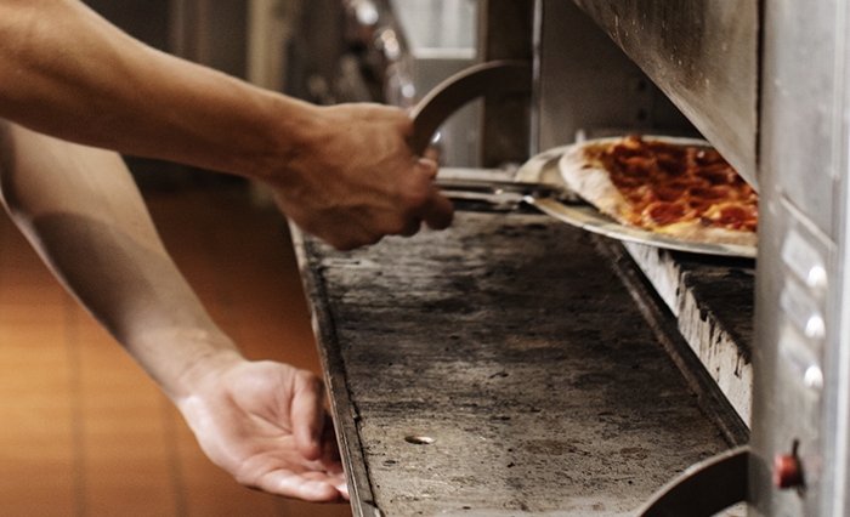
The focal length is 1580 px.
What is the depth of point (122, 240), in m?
1.516
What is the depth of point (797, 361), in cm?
94.9
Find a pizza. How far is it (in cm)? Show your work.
Pixel: (664, 188)
Opposite edges: (562, 159), (757, 215)
Size in the image = sqrt((757 - 562)**2 + (215 - 159)**2) = 203 px
Actual size ~ 21.0 cm
Distance = focal length * actual size / size in the image = 1580 * 21.0 / 203 = 163.4 cm
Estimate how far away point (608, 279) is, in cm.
155.8
